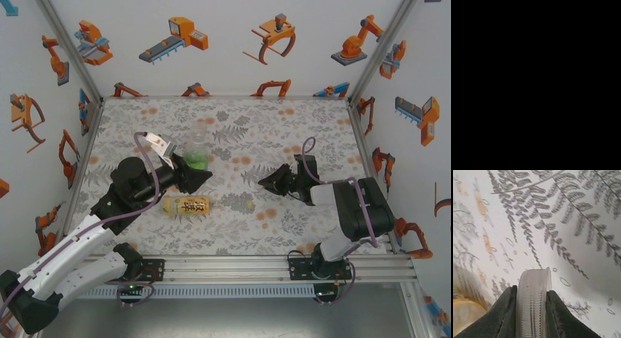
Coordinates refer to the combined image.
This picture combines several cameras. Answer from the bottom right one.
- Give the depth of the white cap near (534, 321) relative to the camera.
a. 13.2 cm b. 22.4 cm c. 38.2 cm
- a. 13.2 cm
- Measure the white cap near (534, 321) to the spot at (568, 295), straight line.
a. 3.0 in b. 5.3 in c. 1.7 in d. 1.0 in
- c. 1.7 in
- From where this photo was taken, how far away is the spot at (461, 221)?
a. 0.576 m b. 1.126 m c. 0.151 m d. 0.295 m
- d. 0.295 m
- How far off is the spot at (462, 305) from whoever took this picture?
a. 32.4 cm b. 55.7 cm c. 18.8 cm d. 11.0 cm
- a. 32.4 cm
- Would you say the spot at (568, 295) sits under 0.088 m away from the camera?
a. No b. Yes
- a. No
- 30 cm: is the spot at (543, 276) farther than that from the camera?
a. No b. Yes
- a. No
